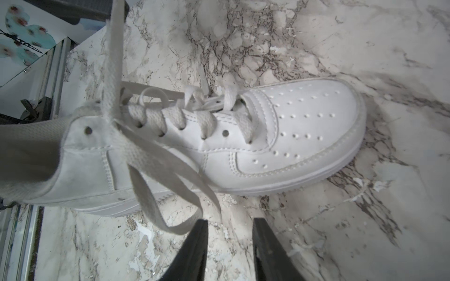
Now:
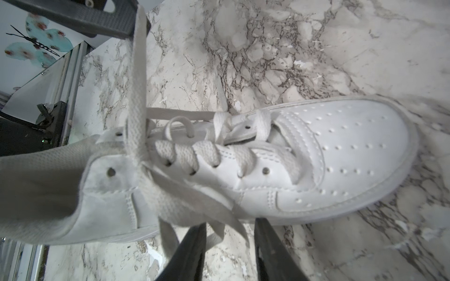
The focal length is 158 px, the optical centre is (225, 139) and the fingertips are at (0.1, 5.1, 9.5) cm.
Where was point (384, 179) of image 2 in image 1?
[332, 144]
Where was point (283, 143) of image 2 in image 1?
[244, 111]
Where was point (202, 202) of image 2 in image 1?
[167, 157]
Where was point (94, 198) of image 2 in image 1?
[73, 154]
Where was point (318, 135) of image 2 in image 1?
[277, 107]
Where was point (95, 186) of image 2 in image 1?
[73, 142]
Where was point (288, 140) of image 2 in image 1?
[249, 109]
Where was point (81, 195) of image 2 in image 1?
[62, 152]
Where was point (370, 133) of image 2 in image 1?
[322, 104]
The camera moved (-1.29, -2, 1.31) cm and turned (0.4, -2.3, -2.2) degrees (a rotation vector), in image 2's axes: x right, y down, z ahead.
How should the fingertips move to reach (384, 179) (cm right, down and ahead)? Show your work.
Same point in image 1: (332, 144)
Lens distortion: small
Corrected for the turn = (332, 144) rotated by (-0.4, 2.3, 2.2) degrees = (341, 150)
Parallax in x = 341 - 384 = -43 px
Pixels from centre = 341 - 225 = 116 px
Depth = (focal length * move right - pixels from centre * move ahead) / parallax = (158 * (-1.29) - 116 * 1.31) / (-43) = (-203.82 - 151.96) / (-43) = -355.78 / (-43) = 8.3 cm
Right of the camera = (x - centre x) * depth / focal length = (384 - 225) * 8.3 / 158 = 8.4 cm
Down from the camera = (y - centre y) * depth / focal length = (179 - 139) * 8.3 / 158 = 2.1 cm
From the fingertips = (right, down, depth) - fingertips = (8.4, 2.1, 8.3) - (0.1, 5.1, 9.5) = (8.3, -3.0, -1.2) cm
Is that point where the fingertips would close? no
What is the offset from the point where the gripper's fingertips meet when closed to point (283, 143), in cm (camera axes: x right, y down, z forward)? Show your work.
Same point in image 1: (244, 111)
Lens distortion: small, but non-square pixels can throw off triangulation
Depth: about 9.3 cm
Right of the camera = (x - centre x) * depth / focal length = (283 - 225) * 9.3 / 158 = 3.4 cm
Down from the camera = (y - centre y) * depth / focal length = (143 - 139) * 9.3 / 158 = 0.2 cm
From the fingertips = (right, down, depth) - fingertips = (3.4, 0.2, 9.3) - (0.1, 5.1, 9.5) = (3.3, -4.9, -0.2) cm
Is that point where the fingertips would close? no
